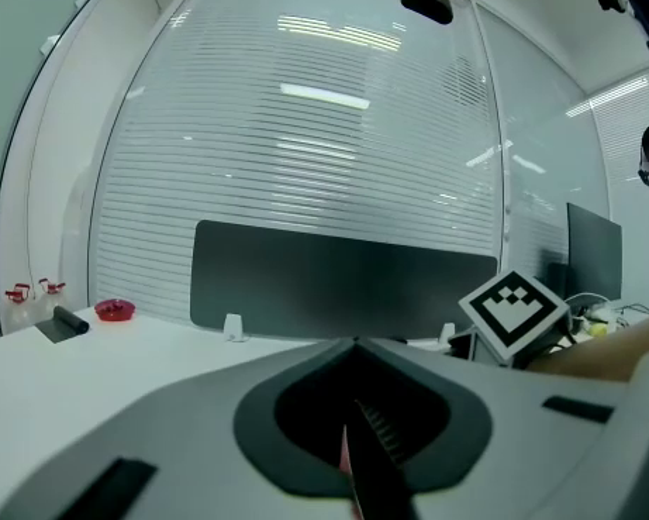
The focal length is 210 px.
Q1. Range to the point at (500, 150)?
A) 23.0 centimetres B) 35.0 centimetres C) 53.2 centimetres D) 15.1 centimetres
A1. C

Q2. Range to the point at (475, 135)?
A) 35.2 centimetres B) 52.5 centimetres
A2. B

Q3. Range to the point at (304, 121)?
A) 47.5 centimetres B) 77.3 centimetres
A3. A

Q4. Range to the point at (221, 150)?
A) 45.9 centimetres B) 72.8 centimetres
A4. A

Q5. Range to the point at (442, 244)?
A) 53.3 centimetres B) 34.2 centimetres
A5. A

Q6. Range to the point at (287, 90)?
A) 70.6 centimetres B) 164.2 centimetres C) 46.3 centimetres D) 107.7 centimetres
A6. C

